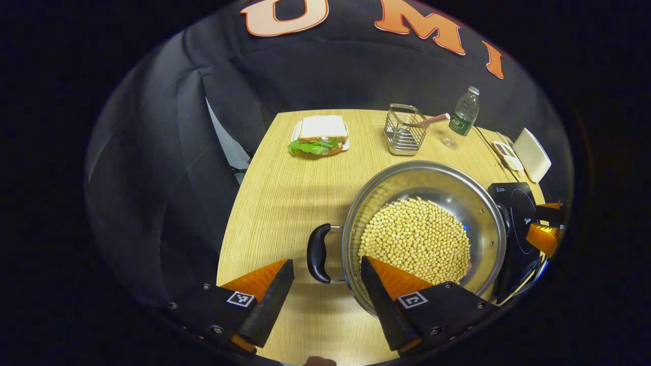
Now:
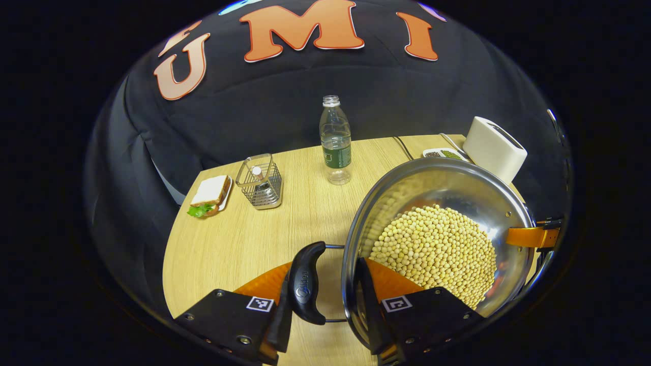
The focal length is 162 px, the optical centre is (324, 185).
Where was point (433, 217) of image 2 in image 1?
[414, 207]
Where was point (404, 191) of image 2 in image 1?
[395, 184]
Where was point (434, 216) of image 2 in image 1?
[415, 206]
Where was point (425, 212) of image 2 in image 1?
[409, 203]
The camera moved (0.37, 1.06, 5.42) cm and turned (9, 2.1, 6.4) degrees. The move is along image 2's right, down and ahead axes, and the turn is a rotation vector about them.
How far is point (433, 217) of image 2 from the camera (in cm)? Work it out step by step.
Match in image 1: (414, 207)
Lens distortion: too large to triangulate
Depth ~ 17.9 cm
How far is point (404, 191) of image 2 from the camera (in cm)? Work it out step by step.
Match in image 1: (395, 184)
Lens distortion: too large to triangulate
Depth ~ 17.2 cm
